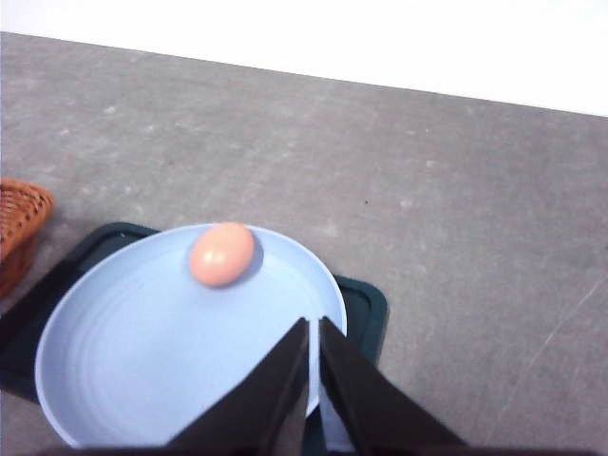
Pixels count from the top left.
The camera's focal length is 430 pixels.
Assess if point (124, 405) is at a larger distance from the camera than point (469, 160).
no
Assess if point (310, 257) is at a larger distance from the camera than point (137, 49).
no
Assess if point (500, 16) is at a larger distance from the camera than point (561, 236).
yes
how far apart point (500, 16) and point (561, 236)
31.3 centimeters
